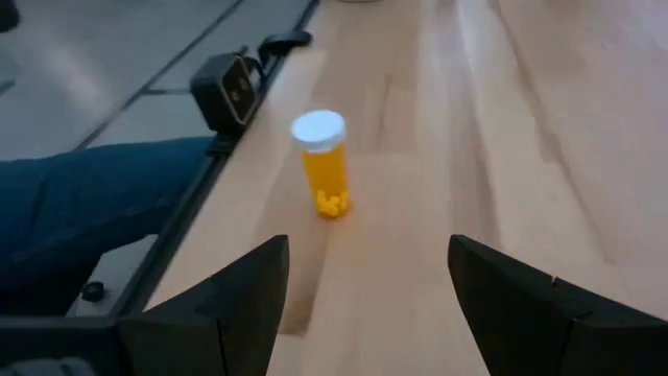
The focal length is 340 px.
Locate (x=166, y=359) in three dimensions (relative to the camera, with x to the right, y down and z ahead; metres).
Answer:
(-0.022, 0.022, 0.044)

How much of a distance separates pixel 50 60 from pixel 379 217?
12.502 feet

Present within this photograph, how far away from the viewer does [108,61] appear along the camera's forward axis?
2708 mm

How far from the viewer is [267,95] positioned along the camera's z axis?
31.9cm

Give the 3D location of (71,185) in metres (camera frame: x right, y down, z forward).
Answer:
(-0.390, -0.007, 0.494)

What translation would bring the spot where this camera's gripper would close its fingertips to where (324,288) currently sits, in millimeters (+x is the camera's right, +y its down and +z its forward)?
(-16, 33, 66)

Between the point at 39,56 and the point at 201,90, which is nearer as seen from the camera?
the point at 201,90

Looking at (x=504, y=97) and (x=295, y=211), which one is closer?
(x=295, y=211)

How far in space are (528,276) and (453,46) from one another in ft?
1.038

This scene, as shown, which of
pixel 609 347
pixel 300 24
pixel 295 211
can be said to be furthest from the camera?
pixel 300 24

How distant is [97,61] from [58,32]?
3.891 ft

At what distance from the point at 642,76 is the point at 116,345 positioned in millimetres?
360

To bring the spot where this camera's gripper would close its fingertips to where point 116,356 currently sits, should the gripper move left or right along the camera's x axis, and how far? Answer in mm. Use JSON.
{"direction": "left", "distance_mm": 34}

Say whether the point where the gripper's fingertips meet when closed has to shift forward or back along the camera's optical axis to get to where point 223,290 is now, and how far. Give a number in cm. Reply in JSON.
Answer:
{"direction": "back", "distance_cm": 4.1}

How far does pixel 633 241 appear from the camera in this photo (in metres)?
0.168

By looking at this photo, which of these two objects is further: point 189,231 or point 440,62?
point 440,62

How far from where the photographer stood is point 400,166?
229 mm

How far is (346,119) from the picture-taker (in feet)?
0.903

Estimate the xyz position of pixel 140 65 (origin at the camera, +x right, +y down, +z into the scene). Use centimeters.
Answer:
(-148.3, -94.7, 255.0)

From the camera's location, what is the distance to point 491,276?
8.1 centimetres

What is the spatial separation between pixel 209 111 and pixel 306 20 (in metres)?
0.249

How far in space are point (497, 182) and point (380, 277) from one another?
0.097 meters

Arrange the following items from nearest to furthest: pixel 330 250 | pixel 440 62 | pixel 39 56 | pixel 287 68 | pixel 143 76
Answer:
pixel 330 250 < pixel 440 62 < pixel 287 68 < pixel 143 76 < pixel 39 56

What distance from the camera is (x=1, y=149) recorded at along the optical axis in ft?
6.439

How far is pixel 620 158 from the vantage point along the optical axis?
207 mm

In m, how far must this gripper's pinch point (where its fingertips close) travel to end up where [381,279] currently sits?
0.071

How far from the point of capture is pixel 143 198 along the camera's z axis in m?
0.534
